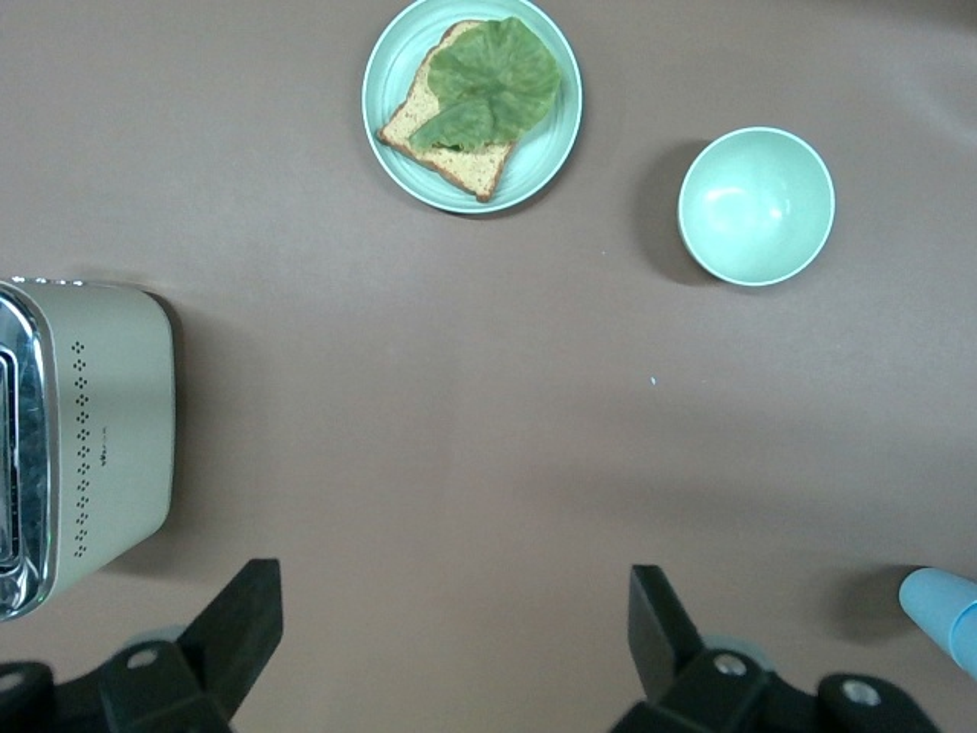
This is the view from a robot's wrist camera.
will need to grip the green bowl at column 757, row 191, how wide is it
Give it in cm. about 13.1 cm
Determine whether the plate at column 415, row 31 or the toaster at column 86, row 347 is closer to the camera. the toaster
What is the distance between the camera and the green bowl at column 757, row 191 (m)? about 0.544 m
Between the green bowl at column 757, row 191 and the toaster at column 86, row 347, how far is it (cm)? about 58.5 cm
